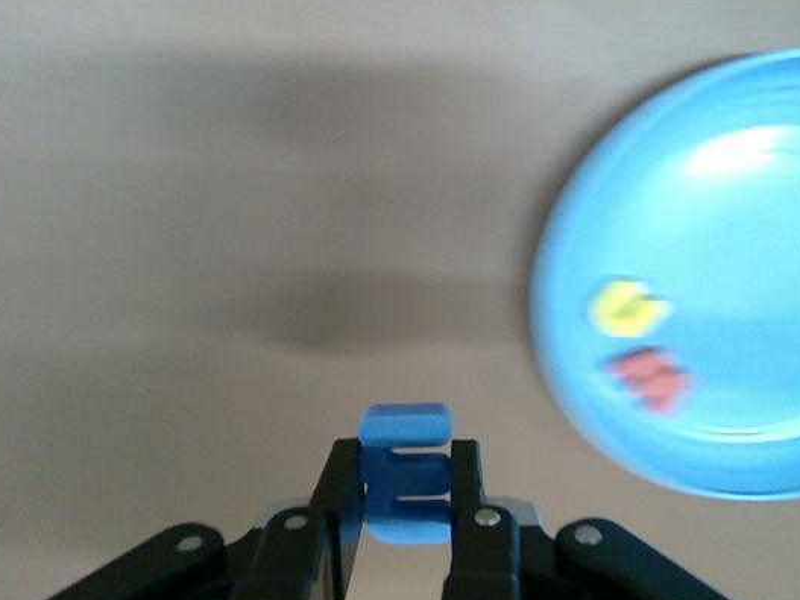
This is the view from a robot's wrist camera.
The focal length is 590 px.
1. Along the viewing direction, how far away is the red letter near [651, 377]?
26.8 cm from the camera.
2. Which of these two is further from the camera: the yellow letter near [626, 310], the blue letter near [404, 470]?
It would be the yellow letter.
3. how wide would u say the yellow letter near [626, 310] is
Probably around 2.8 cm.
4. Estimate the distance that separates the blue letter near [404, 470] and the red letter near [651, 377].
About 16.2 cm, straight-line.
